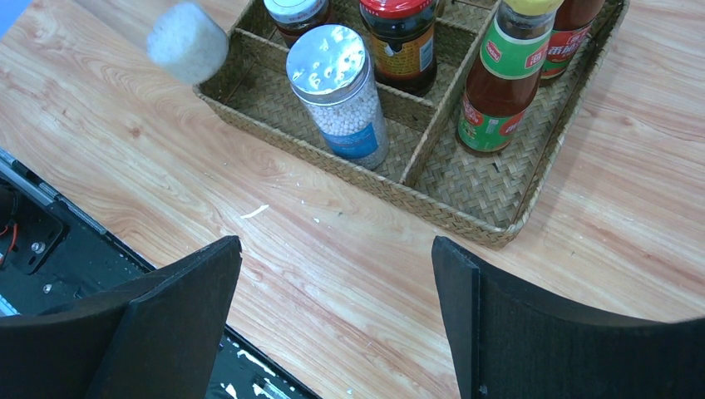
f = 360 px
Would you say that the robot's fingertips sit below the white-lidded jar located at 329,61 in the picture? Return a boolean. true
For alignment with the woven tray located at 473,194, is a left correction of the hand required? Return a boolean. false
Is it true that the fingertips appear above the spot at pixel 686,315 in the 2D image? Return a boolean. true
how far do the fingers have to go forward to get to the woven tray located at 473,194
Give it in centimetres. approximately 14.5 cm
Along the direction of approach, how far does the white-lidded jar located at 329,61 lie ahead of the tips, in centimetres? approximately 14.4 cm
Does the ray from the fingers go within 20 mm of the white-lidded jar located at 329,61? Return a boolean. true
